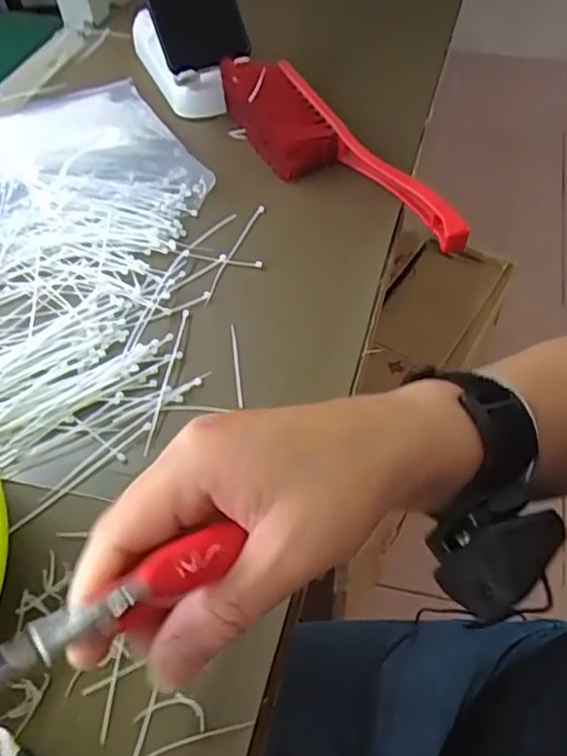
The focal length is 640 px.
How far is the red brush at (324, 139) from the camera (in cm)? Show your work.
Opposite edges: (224, 60), (447, 253)
Actual size parallel to the image plane ≈ 25.5 cm
Apparent size = √((447 − 224)² + (253 − 60)²) = 295 px
Distance = focal length × actual size / apparent size = 640 × 25.5 / 295 = 55.3 cm
